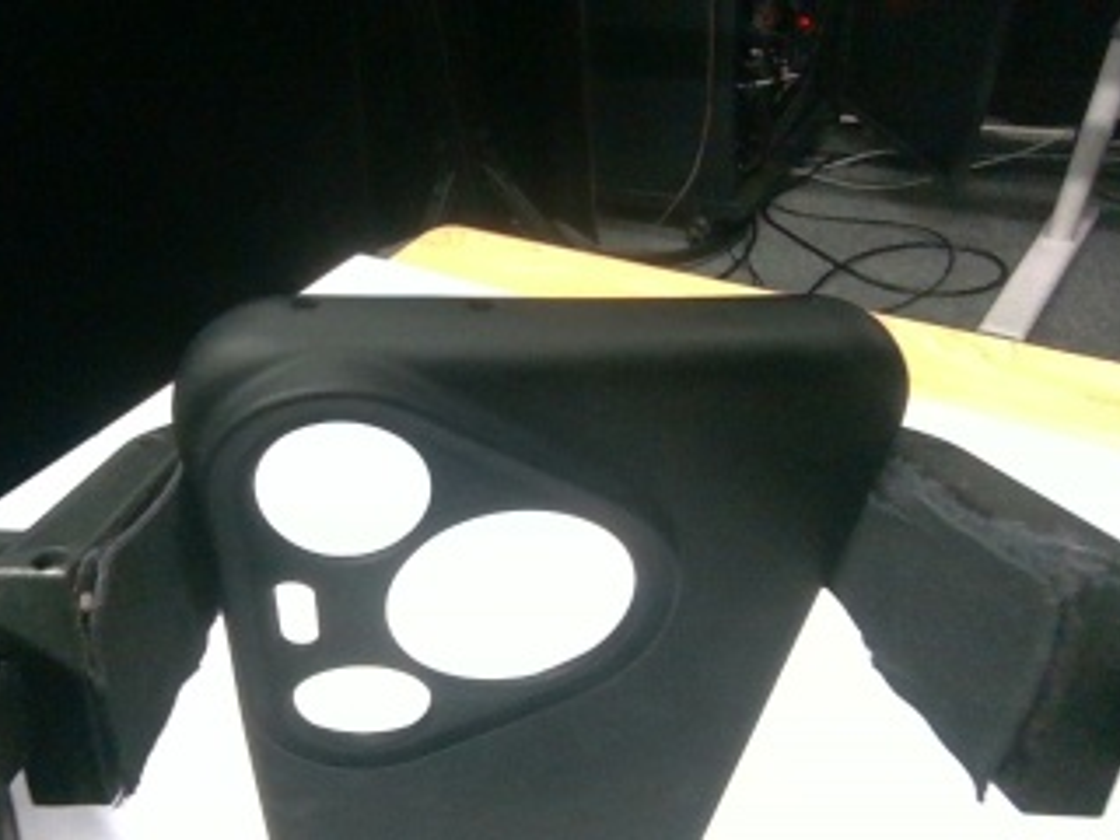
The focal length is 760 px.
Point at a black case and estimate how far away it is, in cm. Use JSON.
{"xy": [684, 421], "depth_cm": 7.7}
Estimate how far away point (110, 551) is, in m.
0.069
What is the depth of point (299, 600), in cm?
8.5
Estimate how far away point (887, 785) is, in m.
0.251
